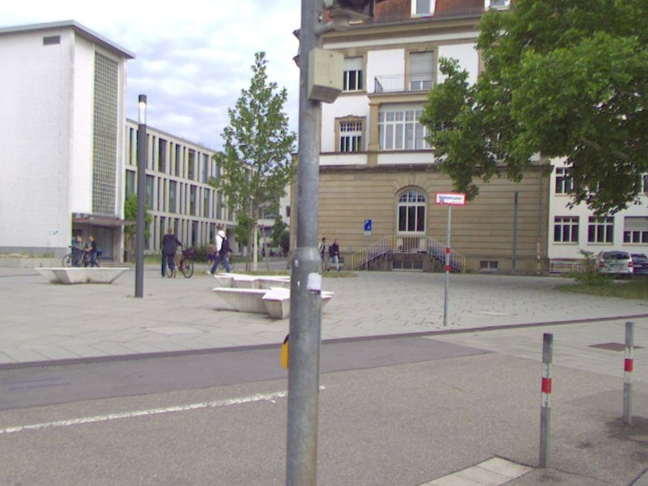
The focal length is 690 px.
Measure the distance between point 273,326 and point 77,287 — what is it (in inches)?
284

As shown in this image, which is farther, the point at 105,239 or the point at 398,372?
the point at 105,239

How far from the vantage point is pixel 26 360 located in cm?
742

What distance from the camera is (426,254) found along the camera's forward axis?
39410 millimetres

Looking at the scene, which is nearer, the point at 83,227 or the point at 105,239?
the point at 83,227

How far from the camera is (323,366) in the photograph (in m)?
8.07

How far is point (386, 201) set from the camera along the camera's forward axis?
41.3 metres

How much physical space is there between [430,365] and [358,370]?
3.45 feet

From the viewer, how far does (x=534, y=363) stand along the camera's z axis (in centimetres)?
905

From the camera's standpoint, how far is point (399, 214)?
41567mm

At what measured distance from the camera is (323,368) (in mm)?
8001

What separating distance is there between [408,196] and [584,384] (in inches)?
1334

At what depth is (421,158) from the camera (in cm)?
4101

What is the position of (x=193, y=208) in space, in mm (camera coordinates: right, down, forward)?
(-15116, -3897, 78716)

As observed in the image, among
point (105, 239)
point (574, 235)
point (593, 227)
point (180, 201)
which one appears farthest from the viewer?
point (180, 201)

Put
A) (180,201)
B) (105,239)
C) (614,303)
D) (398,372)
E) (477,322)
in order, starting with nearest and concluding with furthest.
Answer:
(398,372), (477,322), (614,303), (105,239), (180,201)

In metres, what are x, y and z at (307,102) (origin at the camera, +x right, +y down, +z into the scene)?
(-0.09, -0.67, 3.49)

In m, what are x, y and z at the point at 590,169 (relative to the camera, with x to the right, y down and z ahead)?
(10.70, -2.86, 29.70)

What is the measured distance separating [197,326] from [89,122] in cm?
3160

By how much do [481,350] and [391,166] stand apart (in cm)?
3208

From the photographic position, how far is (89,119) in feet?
129

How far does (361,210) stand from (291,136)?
12.9 m

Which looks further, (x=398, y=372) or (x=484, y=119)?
(x=484, y=119)
